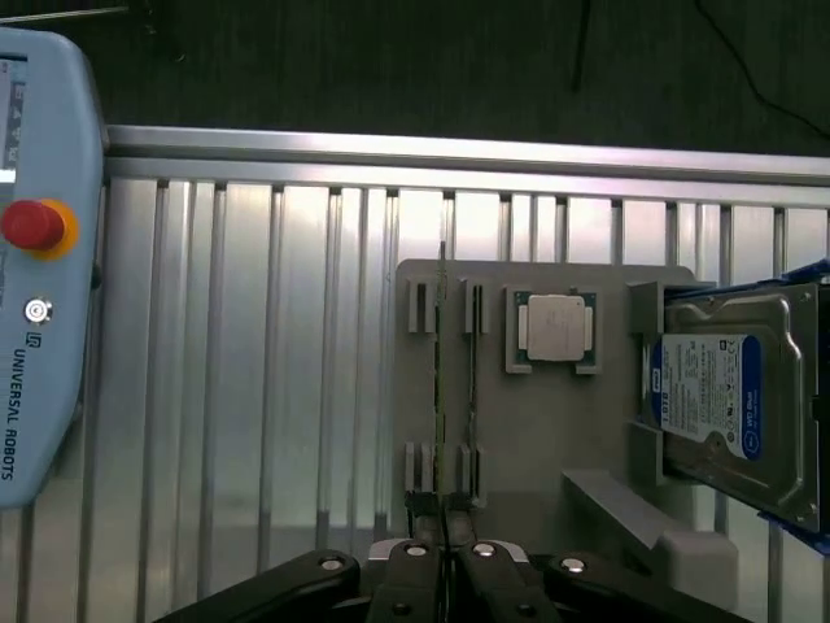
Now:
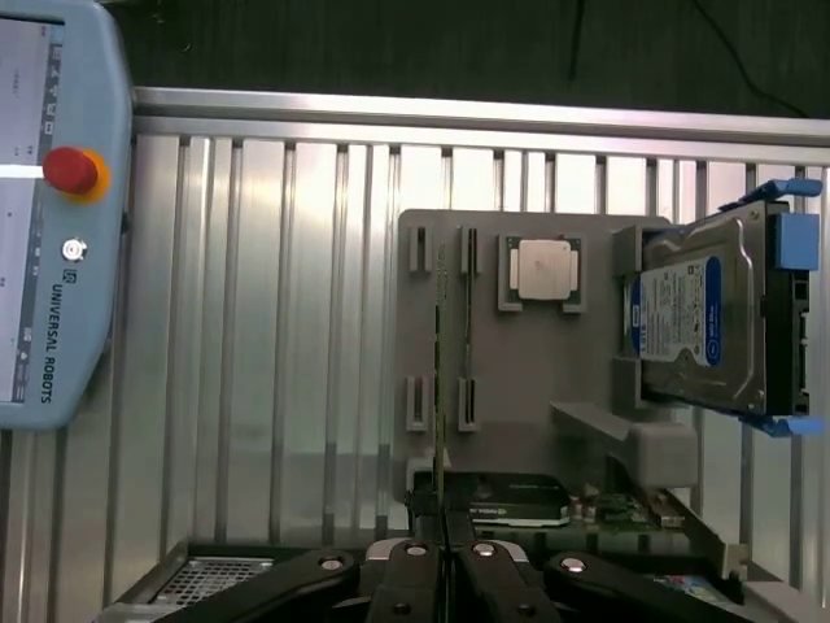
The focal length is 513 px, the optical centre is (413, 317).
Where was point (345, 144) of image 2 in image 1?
[338, 187]
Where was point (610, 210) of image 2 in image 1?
[626, 258]
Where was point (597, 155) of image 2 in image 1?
[612, 198]
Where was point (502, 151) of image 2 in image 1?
[509, 194]
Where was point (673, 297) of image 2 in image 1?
[702, 371]
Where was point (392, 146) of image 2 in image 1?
[389, 188]
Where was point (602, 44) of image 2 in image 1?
[607, 54]
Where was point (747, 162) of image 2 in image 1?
[775, 206]
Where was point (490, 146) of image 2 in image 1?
[497, 189]
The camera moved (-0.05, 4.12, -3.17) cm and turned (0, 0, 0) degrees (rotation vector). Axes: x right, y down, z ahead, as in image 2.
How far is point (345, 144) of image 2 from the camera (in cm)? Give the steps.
Match in image 1: (338, 187)
Lens distortion: small
With the camera's turn undone = (338, 187) rotated by (0, 0, 0) degrees = (338, 187)
Shift in y = 187 - 144 = 43 px
Pixels from centre = 187 - 317 = -130 px
Depth = (focal length * move down - pixels from centre * move ahead) / shift = (513 * 4.12 - (-130) * (-3.17)) / 43 = (2113.56 - 412.1) / 43 = 1701.46 / 43 = 39.6 cm
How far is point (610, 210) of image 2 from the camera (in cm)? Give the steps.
Match in image 1: (626, 258)
Lens distortion: small
With the camera's turn undone = (626, 258) rotated by (0, 0, 0) degrees = (626, 258)
Shift in y = 258 - 210 = 48 px
Pixels from centre = 258 - 317 = -59 px
Depth = (focal length * move down - pixels from centre * move ahead) / shift = (513 * 4.12 - (-59) * (-3.17)) / 48 = (2113.56 - 187.03) / 48 = 1926.53 / 48 = 40.1 cm
